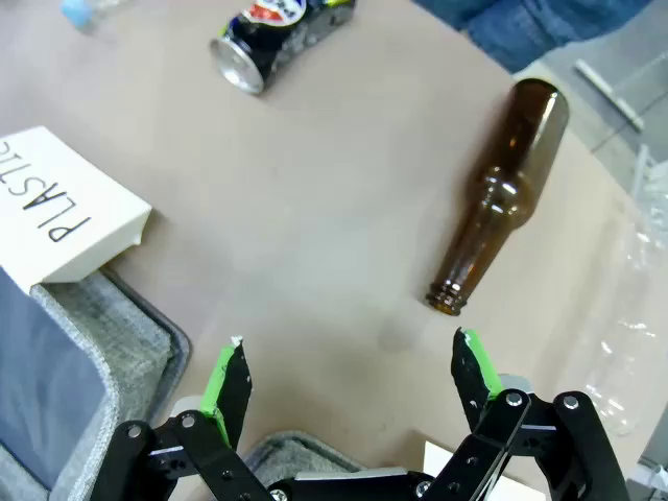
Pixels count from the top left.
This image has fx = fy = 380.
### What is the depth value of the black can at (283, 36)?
approximately 8.9 in

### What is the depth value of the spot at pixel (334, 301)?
approximately 10.0 in

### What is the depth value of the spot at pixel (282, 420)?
approximately 9.5 in

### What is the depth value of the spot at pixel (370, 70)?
approximately 10.8 in

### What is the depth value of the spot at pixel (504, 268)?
approximately 10.6 in

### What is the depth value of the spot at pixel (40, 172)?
approximately 7.1 in

